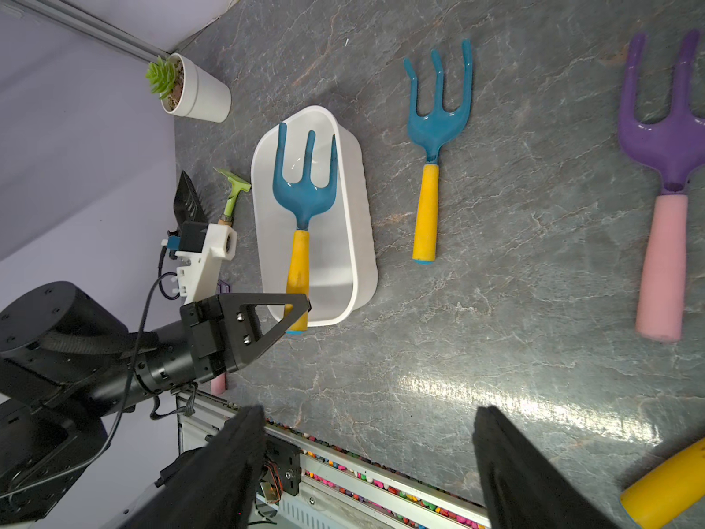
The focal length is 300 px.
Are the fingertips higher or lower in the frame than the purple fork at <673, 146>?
lower
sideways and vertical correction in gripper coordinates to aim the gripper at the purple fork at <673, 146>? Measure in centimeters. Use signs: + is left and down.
[-23.2, -5.8]
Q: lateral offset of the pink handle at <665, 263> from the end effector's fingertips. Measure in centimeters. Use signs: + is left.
-22.1
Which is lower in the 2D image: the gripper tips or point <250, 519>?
point <250, 519>
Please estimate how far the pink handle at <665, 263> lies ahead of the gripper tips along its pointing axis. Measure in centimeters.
13.4
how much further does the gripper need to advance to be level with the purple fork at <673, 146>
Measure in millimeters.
175
